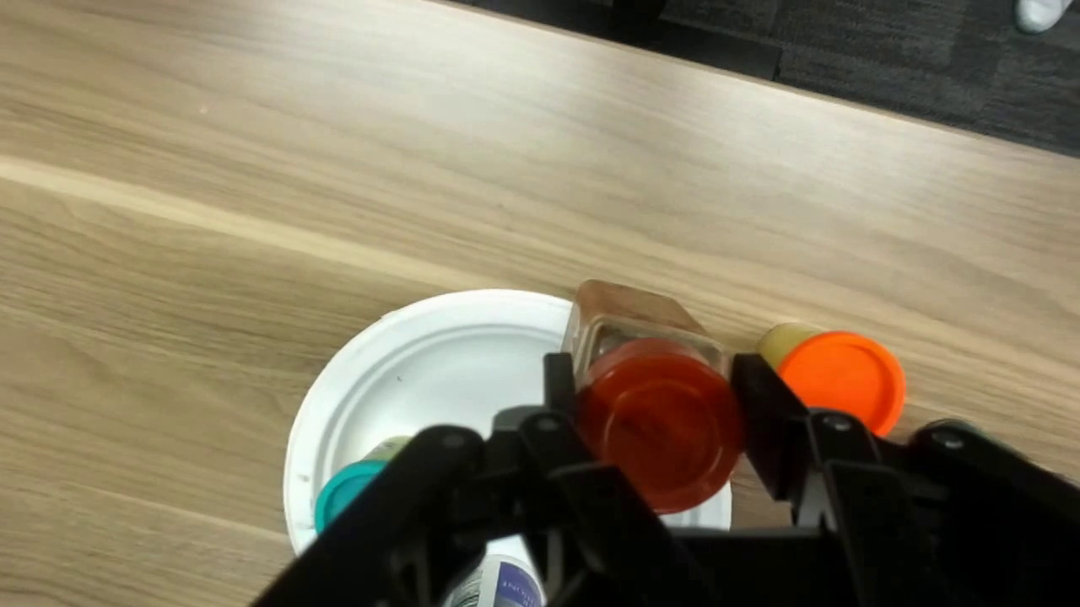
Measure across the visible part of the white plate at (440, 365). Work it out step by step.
Physical size: about 16.0 cm
Opposite edges: (284, 469), (560, 299)
Apparent size = sqrt((560 - 284)^2 + (469 - 299)^2) = 324 px
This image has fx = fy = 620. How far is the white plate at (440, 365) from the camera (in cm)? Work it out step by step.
Distance from the camera = focal length * physical size / apparent size = 620 * 16.0 / 324 = 30.6 cm
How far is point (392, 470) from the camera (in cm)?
10.8
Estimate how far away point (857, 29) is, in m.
1.292
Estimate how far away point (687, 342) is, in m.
0.177
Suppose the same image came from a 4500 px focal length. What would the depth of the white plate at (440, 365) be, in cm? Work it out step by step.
Distance from the camera = focal length * physical size / apparent size = 4500 * 16.0 / 324 = 222.2 cm
